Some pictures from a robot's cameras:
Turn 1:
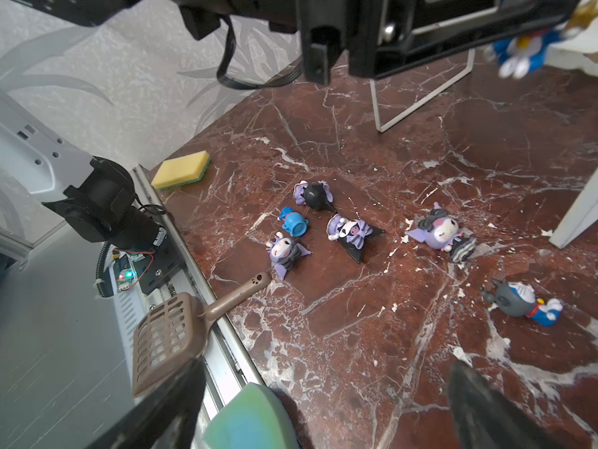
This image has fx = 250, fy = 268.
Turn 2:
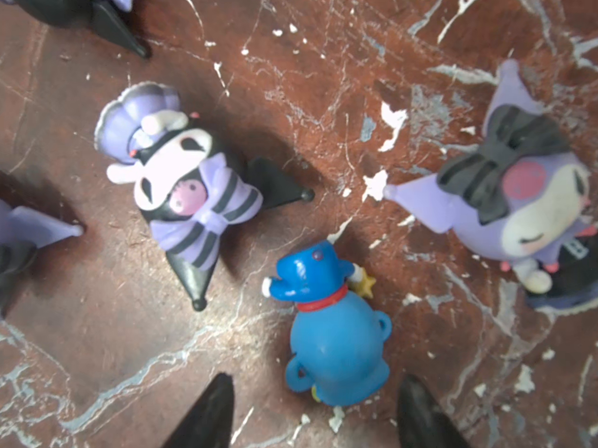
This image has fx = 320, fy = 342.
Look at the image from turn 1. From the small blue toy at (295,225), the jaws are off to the right as seen in the photo.
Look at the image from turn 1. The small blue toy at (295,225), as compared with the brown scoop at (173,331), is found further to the right in the image.
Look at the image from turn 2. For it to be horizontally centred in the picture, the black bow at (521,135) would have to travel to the left.
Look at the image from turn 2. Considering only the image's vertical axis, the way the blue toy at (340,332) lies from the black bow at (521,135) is down.
